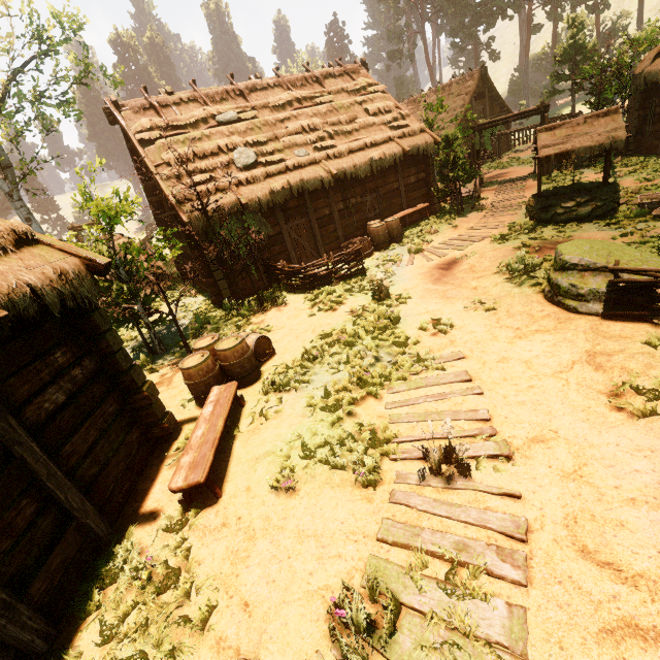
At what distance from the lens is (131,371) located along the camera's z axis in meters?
5.57

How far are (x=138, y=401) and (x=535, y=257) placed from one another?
9258 millimetres

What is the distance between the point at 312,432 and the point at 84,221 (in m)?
96.0

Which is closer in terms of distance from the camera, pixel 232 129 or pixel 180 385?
pixel 180 385

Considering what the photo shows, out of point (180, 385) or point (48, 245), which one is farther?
point (180, 385)

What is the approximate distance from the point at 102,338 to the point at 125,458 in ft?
6.48

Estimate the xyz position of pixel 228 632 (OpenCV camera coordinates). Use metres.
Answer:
(-1.02, 3.04, 3.32)

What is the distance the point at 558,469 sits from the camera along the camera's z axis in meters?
4.04

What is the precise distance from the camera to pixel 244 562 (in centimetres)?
384

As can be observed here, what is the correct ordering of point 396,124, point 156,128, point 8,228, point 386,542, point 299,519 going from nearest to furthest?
point 386,542 < point 299,519 < point 8,228 < point 156,128 < point 396,124

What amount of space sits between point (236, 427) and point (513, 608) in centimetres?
452

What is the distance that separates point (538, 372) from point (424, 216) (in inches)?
530

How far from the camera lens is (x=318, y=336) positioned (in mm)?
8109

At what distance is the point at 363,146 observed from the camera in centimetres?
1440

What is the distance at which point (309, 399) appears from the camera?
235 inches

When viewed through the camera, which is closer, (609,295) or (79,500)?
(79,500)

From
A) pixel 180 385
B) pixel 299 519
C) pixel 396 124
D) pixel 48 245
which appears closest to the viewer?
pixel 299 519

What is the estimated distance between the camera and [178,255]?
17.1 meters

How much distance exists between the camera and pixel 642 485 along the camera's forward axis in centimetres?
366

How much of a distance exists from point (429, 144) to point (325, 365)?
543 inches

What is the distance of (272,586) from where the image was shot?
357 centimetres

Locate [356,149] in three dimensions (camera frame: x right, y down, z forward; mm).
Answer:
(1136, -7815, 14250)

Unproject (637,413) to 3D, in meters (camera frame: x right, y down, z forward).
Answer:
(4.01, 1.08, 4.30)
